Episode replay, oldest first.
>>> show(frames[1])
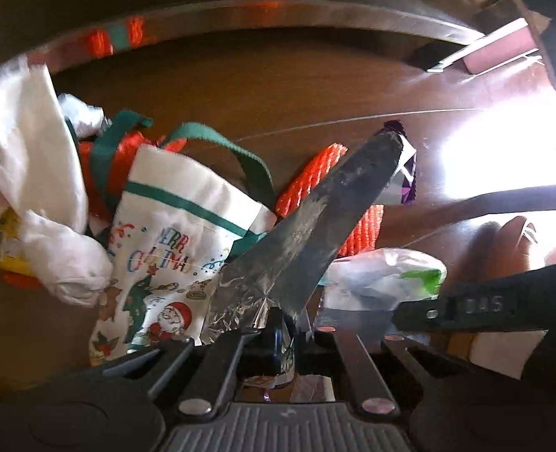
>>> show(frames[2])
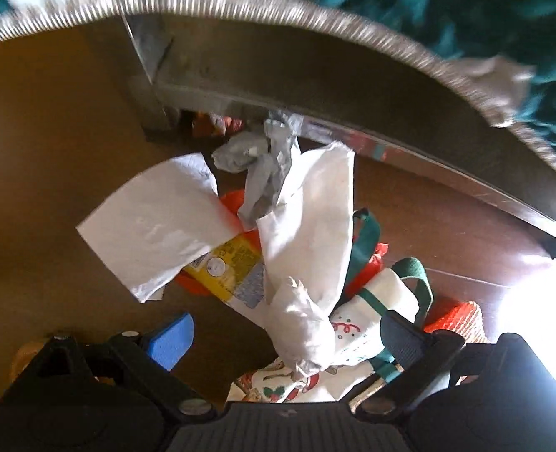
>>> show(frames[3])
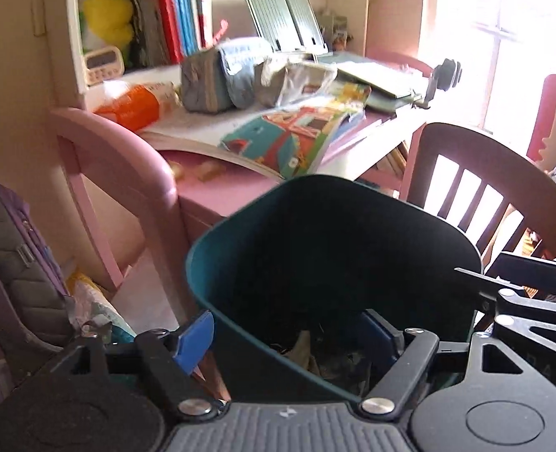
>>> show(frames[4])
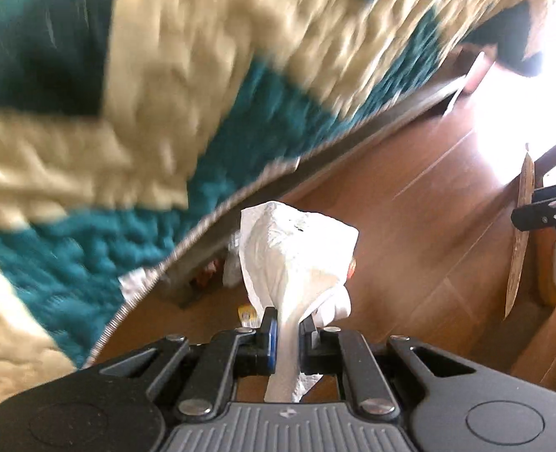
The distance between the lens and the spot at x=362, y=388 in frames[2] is 27.8 centimeters.
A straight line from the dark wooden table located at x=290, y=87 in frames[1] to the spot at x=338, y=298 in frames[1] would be 20.4 centimeters long.
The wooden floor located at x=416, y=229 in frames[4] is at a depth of 44.4 centimeters.
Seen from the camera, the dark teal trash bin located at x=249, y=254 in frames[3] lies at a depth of 32.4 centimeters.
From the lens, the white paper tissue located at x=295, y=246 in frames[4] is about 15.6 centimeters away.
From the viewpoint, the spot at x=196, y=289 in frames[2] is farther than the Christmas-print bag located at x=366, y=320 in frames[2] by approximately 6.0 centimeters.
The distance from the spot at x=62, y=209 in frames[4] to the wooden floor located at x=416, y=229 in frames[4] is 44.8 centimeters.
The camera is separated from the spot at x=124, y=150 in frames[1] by 16.5 centimeters.
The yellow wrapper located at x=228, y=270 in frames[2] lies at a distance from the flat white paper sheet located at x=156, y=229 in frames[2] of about 5.9 centimeters.
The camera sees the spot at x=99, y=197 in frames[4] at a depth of 13.4 centimeters.
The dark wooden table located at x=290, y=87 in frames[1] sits 28.6 centimeters from the camera.
